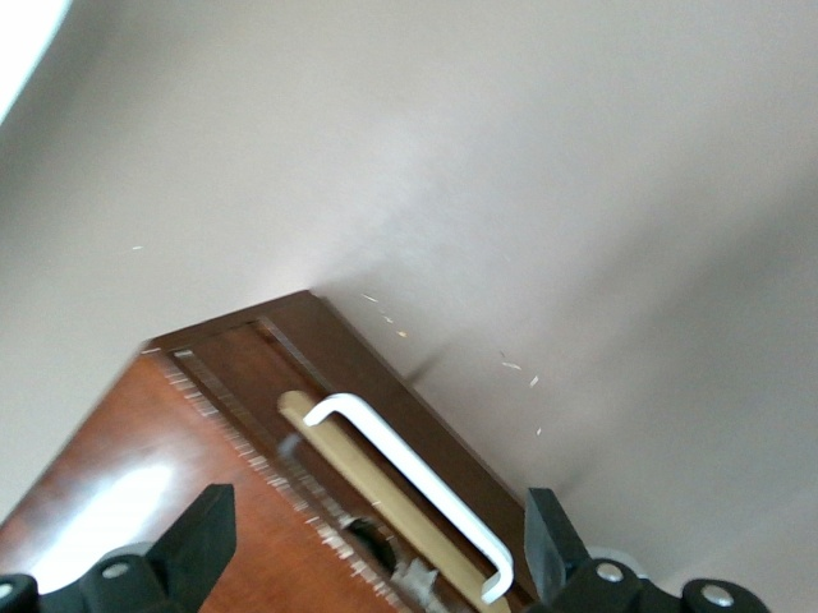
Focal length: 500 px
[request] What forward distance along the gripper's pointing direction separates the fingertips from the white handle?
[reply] about 14.0 cm
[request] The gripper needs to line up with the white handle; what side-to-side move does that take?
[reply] left 3.0 cm
